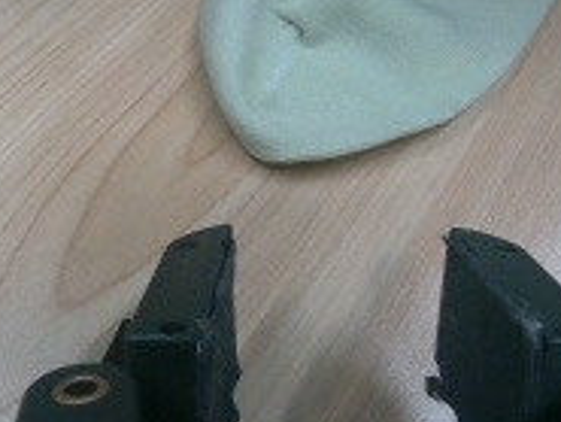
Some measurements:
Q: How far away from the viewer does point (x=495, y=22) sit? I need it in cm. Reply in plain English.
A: The camera sees point (x=495, y=22) at a depth of 16.7 cm.
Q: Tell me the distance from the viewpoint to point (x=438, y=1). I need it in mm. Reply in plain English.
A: From the lens, point (x=438, y=1) is about 167 mm away.
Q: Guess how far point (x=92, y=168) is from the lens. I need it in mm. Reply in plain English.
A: The distance from the camera to point (x=92, y=168) is 133 mm.
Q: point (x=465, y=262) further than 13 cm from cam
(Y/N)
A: N.
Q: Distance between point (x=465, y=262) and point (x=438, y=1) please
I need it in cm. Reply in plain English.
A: Straight-line distance, point (x=465, y=262) to point (x=438, y=1): 9.9 cm.
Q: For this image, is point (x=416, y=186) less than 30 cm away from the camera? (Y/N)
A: Y.
